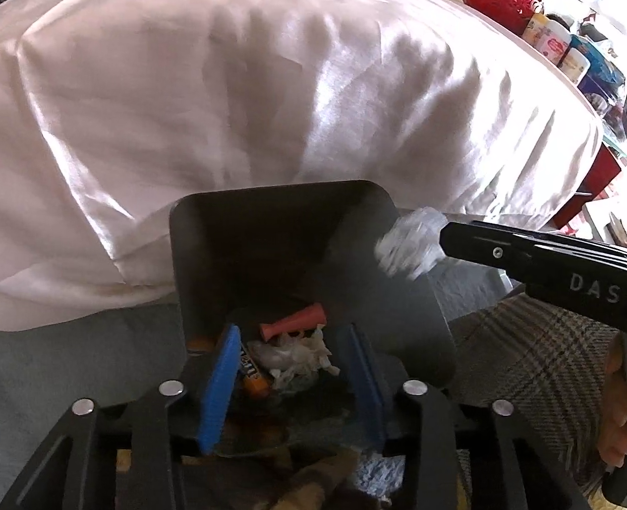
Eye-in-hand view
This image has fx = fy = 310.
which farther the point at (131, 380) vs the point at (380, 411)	The point at (131, 380)
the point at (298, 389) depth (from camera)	14.3 inches
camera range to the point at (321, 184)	10.0 inches
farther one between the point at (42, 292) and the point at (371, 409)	The point at (42, 292)
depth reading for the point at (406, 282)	10.3 inches
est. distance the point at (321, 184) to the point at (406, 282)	4.4 inches
